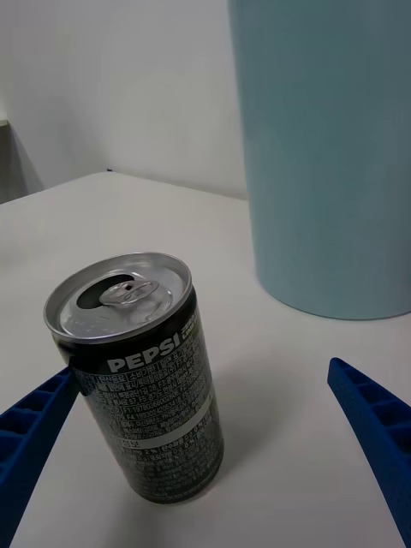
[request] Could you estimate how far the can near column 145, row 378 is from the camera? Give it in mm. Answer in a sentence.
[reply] The distance from the camera to the can near column 145, row 378 is 111 mm.
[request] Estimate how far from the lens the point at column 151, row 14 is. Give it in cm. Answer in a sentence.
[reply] Relative to the camera, the point at column 151, row 14 sits at a depth of 45.1 cm.
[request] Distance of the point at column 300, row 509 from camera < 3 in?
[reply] No.
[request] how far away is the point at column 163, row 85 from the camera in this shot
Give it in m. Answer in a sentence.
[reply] The range from the camera to the point at column 163, row 85 is 0.498 m.
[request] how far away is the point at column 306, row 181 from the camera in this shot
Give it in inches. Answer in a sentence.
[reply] The camera sees the point at column 306, row 181 at a depth of 7.8 in.
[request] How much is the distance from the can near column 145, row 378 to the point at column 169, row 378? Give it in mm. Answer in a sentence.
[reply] The distance from the can near column 145, row 378 to the point at column 169, row 378 is 9 mm.
